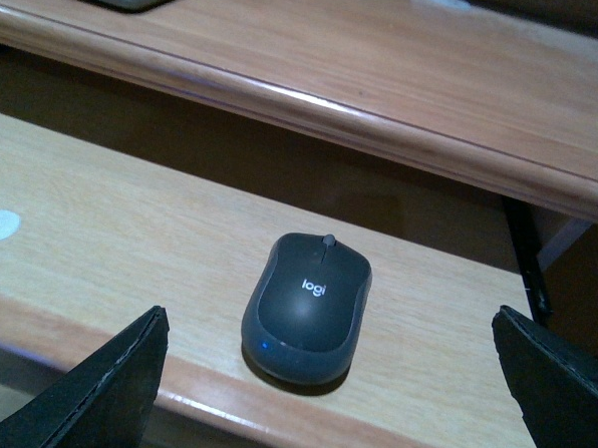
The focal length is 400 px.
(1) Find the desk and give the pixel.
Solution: <394, 137>
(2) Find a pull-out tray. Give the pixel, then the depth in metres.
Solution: <104, 239>, 0.232 meters
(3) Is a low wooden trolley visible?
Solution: No.
